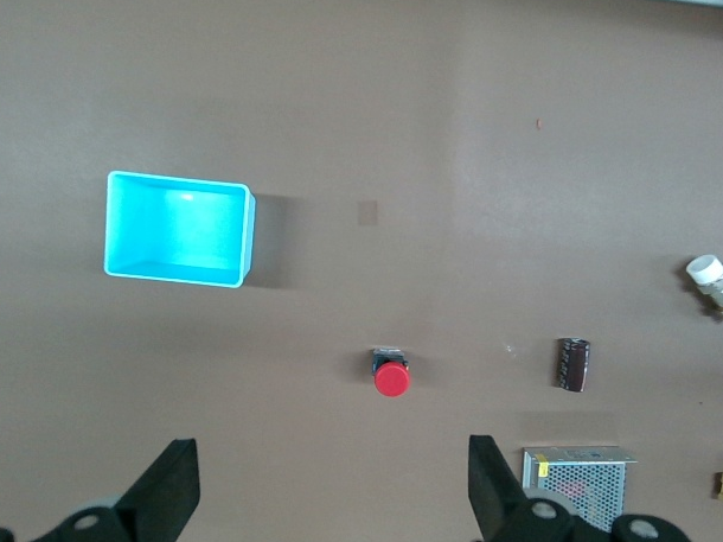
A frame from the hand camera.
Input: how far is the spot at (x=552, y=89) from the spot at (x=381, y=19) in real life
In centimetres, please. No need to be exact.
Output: 22 centimetres
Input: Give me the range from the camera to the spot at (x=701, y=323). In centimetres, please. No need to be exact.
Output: 58 centimetres
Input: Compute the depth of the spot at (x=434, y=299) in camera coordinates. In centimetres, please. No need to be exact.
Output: 57 centimetres
